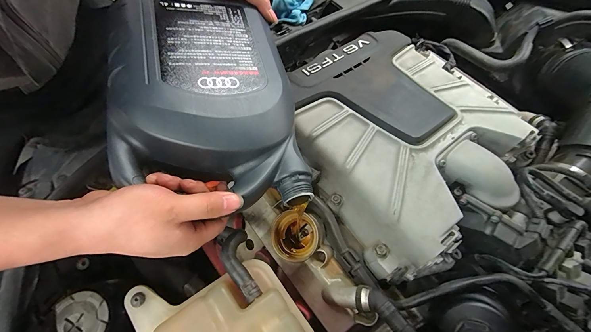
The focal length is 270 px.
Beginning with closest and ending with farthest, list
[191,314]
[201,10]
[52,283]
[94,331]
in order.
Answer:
1. [191,314]
2. [94,331]
3. [201,10]
4. [52,283]

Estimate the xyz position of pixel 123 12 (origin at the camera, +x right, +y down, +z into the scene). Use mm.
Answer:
(-213, -192, 338)

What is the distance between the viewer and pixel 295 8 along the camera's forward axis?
58.8 centimetres

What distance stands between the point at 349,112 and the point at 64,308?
0.433m

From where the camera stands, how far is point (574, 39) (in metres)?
0.528

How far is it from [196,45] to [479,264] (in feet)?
1.457

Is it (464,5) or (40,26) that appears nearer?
(40,26)

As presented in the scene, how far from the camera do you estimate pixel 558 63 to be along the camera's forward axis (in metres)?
0.536

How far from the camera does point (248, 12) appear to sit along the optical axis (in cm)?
37.6

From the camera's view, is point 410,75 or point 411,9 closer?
point 410,75

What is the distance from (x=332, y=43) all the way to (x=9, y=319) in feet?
2.408

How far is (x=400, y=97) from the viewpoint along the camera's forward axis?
42.9 cm

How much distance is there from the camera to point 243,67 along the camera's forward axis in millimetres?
319

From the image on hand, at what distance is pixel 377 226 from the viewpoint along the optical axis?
1.203 ft

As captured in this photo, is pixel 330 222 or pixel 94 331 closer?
pixel 94 331

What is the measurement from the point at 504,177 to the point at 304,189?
27.4 centimetres

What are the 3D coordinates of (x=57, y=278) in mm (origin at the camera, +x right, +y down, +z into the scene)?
(-339, 161, 388)

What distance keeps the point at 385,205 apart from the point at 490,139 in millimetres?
203

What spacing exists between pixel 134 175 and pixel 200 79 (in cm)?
11.9

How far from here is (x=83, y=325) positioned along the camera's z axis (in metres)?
0.291

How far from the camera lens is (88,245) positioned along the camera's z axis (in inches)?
8.22

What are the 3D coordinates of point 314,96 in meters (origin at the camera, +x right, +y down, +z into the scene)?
(0.031, -0.114, 0.443)

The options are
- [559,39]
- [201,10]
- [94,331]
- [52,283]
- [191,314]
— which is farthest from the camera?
[559,39]
